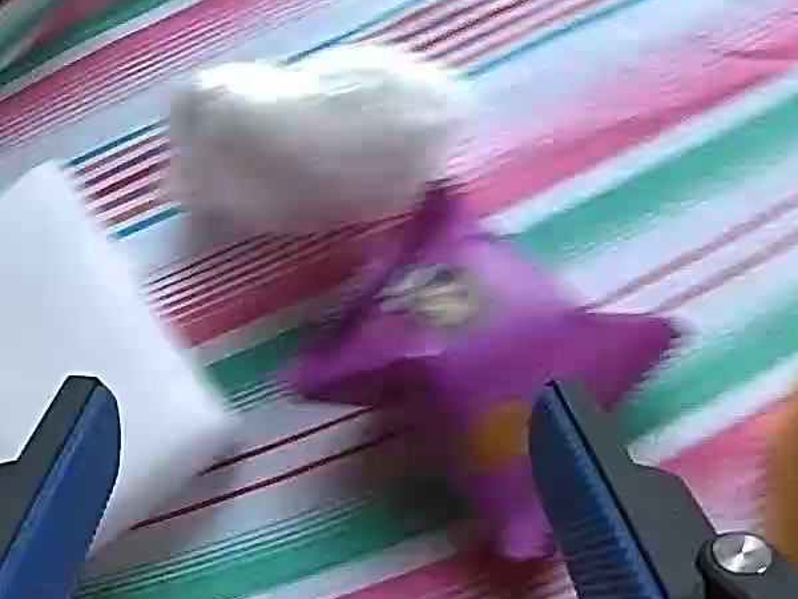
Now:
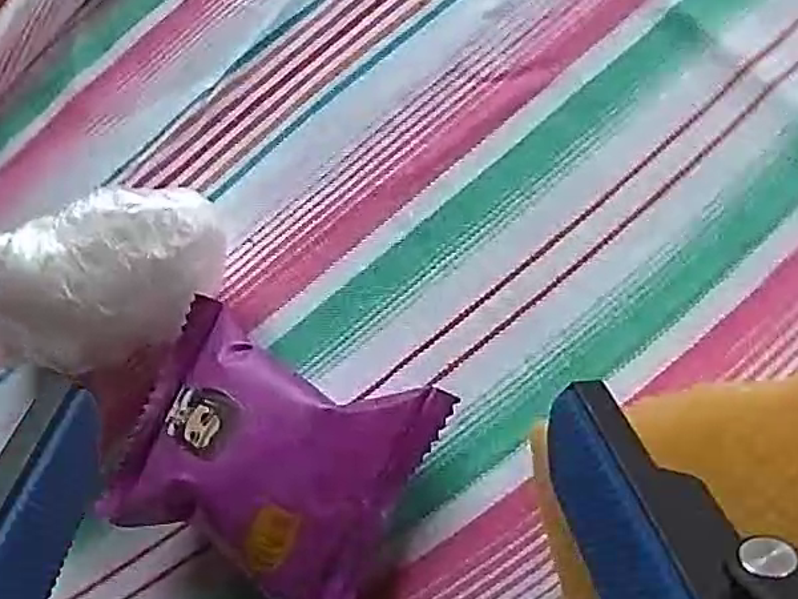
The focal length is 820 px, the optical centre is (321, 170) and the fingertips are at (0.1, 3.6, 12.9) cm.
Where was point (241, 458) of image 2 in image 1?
[478, 346]
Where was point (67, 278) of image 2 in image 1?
[302, 126]
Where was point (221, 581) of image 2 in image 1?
[395, 476]
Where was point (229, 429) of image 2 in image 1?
[478, 313]
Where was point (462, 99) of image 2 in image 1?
[702, 64]
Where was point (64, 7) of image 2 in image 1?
out of view
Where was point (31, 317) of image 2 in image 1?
[239, 158]
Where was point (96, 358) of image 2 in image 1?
[292, 221]
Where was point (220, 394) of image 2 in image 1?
[463, 277]
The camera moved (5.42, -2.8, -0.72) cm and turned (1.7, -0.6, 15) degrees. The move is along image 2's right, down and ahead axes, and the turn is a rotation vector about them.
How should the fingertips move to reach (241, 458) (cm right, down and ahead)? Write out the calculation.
Match in image 1: (478, 346)
Lens distortion: small
With the camera's turn undone = (478, 346) rotated by (-1.7, 0.6, -15) degrees = (532, 323)
Parallax in x = 532 − 241 = 291 px
Pixels from centre = 532 − 321 = 211 px
Depth = (focal length × move right − pixels from centre × move ahead) / parallax = (820 × 5.42 − 211 × (-0.72)) / 291 = (4444.4 − (-151.92)) / 291 = 4596.32 / 291 = 15.8 cm
Right of the camera ≈ -1.6 cm
Down from the camera ≈ 5.8 cm
Offset = (right, down, depth) − fingertips = (-1.6, 5.8, 15.8) − (0.1, 3.6, 12.9) = (-1.7, 2.2, 2.9) cm
Between the fingers? no
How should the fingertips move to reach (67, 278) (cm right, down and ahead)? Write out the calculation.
Match in image 1: (302, 126)
Lens distortion: small
With the camera's turn undone = (302, 126) rotated by (-1.7, 0.6, -15) degrees = (303, 155)
Parallax in x = 303 − 67 = 236 px
Pixels from centre = 303 − 321 = -18 px
Depth = (focal length × move right − pixels from centre × move ahead) / parallax = (820 × 5.42 − (-18) × (-0.72)) / 236 = (4444.4 − 12.96) / 236 = 4431.44 / 236 = 18.8 cm
Right of the camera ≈ -6.1 cm
Down from the camera ≈ 2.6 cm
Offset = (right, down, depth) − fingertips = (-6.1, 2.6, 18.8) − (0.1, 3.6, 12.9) = (-6.2, -1.0, 5.9) cm
Between the fingers? no
